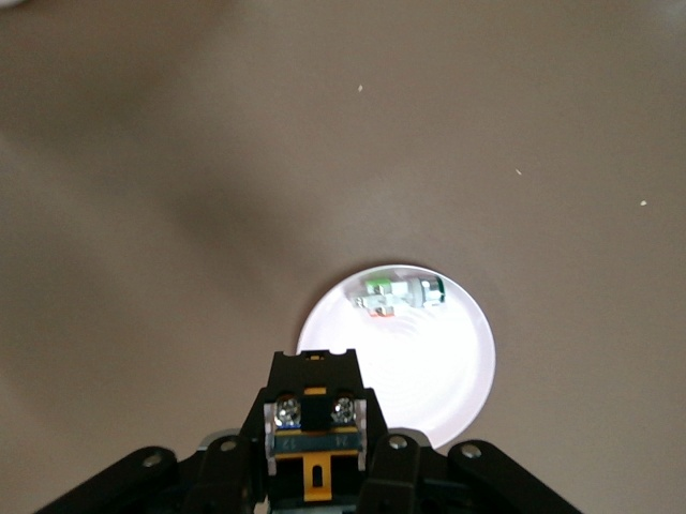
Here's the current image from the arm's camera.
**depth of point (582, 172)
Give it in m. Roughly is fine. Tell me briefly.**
Roughly 0.39 m from the viewpoint.

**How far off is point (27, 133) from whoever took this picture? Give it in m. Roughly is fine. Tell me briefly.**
I'd estimate 0.36 m.

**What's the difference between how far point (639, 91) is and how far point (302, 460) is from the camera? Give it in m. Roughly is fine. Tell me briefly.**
0.27 m.

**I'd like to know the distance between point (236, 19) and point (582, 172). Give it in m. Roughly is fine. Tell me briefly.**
0.35 m

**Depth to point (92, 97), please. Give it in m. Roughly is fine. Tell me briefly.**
I'd estimate 0.36 m.

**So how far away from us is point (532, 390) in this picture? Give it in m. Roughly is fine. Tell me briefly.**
I'd say 0.41 m.

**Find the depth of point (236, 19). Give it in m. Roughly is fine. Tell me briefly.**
Close to 0.36 m.

